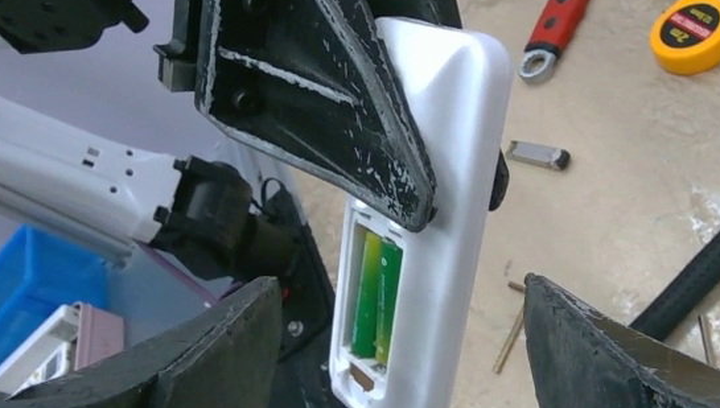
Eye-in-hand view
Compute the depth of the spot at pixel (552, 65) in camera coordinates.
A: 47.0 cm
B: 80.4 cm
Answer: A
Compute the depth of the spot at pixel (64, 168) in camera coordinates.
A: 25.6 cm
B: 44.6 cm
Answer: B
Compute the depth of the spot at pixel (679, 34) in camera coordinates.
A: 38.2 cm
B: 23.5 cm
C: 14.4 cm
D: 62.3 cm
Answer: A
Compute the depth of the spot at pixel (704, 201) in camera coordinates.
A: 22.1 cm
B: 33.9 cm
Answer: B
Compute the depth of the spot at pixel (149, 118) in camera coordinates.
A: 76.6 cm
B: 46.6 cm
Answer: A
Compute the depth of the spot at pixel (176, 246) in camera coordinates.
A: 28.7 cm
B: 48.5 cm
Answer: B
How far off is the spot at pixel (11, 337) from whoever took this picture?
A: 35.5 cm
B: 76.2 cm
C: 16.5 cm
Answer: B
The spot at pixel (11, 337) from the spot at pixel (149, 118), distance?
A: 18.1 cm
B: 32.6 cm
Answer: B
